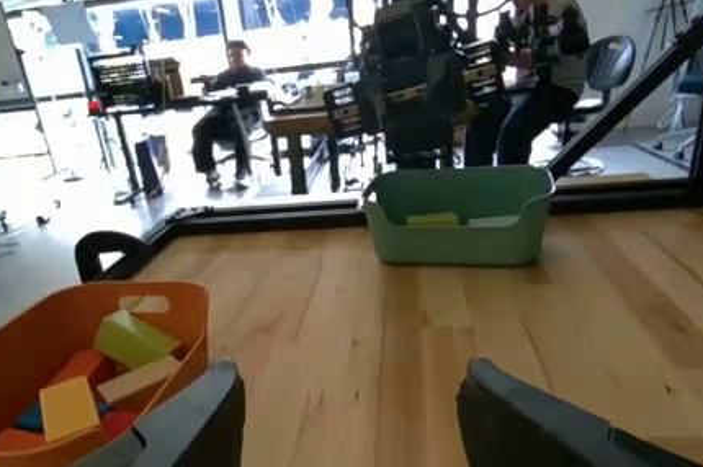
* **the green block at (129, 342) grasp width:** 1.4 in
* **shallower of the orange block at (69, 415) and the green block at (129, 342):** the orange block
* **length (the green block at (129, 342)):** 2.0 in
